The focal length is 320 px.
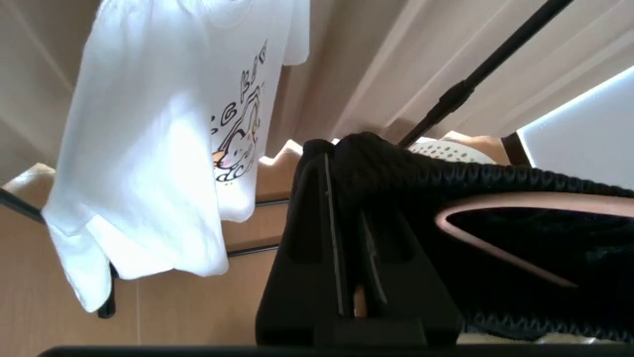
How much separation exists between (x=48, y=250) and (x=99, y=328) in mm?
310

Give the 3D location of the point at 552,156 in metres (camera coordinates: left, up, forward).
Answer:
(-1.017, 0.091, 1.370)

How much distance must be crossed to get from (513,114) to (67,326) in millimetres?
1803

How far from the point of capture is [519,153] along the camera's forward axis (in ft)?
4.997

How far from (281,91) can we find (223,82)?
2.001 feet

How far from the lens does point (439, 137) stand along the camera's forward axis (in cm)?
147.4

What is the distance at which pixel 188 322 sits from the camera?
41.91 inches

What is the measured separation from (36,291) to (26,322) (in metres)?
0.091

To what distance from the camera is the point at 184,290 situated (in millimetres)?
1102

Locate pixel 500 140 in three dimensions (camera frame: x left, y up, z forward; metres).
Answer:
(-0.931, 0.187, 1.610)

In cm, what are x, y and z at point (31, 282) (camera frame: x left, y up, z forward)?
(89.3, -32.9, 99.1)

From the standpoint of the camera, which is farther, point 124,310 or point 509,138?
point 509,138

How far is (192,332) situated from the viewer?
1.055m

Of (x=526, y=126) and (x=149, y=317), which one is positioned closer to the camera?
(x=149, y=317)

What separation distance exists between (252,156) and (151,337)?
812mm

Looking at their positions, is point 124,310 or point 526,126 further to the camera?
point 526,126

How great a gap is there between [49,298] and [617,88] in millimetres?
2035

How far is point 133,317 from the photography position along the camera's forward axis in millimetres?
1024

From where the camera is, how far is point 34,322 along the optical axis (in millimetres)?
966

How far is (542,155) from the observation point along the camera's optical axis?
4.641 feet

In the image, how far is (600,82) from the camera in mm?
1169
